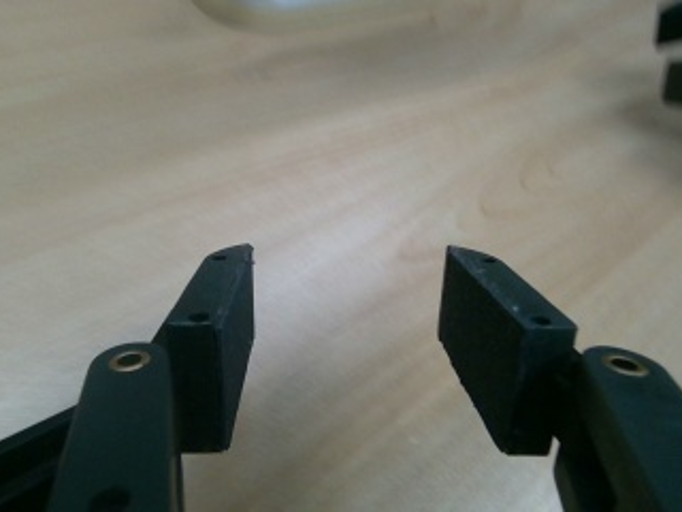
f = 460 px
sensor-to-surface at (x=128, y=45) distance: 197 mm
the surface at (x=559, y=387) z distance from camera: 72 mm
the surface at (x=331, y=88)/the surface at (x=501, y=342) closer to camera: The surface at (x=501, y=342)
